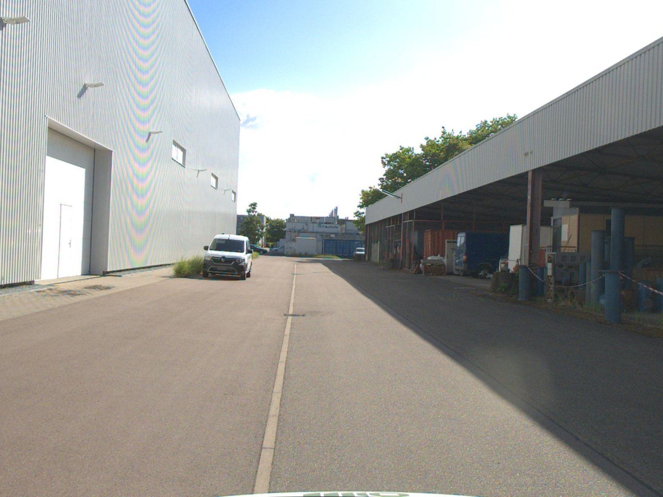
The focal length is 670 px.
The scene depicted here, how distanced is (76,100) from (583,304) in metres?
15.8

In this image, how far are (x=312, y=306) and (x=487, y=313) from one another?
15.4ft

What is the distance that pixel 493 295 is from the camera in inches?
821

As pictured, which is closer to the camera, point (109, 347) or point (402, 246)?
point (109, 347)

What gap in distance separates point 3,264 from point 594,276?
48.1 ft

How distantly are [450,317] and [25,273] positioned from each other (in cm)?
1069

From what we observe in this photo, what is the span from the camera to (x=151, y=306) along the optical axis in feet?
49.5

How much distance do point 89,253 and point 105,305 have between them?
10.4m

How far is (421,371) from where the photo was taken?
8.35m

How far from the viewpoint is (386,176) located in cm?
7974

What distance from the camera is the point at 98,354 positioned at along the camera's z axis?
8.63 m

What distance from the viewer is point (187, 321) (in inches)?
504

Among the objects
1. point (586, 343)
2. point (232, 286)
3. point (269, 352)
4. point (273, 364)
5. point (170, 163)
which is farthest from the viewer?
point (170, 163)

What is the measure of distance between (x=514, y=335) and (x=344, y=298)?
8.60 m

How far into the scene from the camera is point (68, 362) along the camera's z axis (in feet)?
25.8

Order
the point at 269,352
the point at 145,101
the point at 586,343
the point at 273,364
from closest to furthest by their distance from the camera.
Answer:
the point at 273,364 → the point at 269,352 → the point at 586,343 → the point at 145,101

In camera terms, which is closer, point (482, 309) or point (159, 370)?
point (159, 370)

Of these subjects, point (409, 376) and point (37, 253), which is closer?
point (409, 376)

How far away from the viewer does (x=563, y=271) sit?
2064 cm

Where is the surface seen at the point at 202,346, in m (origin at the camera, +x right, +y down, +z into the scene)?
(-1.89, 1.38, 9.82)

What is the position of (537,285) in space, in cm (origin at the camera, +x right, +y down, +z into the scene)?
(656, 114, 2142)

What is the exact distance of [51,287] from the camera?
58.0ft

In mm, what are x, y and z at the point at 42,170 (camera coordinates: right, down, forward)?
(-7780, -1994, 17903)
